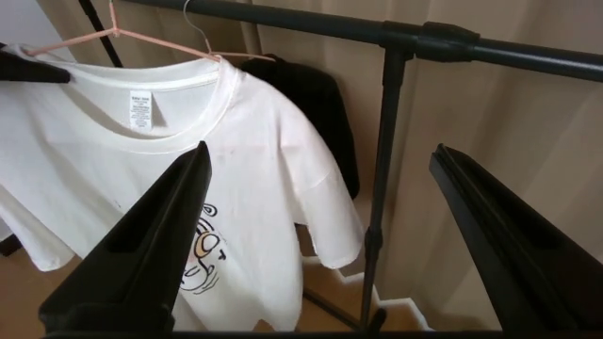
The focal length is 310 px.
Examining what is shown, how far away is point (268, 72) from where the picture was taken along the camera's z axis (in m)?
0.630

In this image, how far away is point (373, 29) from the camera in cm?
31.5

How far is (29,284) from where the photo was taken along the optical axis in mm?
1542

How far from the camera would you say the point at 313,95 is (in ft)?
2.210

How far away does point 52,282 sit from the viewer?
1526 millimetres

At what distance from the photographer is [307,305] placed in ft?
4.096

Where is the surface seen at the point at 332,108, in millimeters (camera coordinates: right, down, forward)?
(78, -144, 712)

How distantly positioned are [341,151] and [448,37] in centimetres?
53.8

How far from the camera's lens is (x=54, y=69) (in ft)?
1.198

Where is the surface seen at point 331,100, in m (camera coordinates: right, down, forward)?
(0.074, -0.160, 0.697)

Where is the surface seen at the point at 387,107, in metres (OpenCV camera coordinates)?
(0.109, -0.076, 0.372)

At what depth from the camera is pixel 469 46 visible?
27.5cm

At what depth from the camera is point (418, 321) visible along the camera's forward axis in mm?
1190
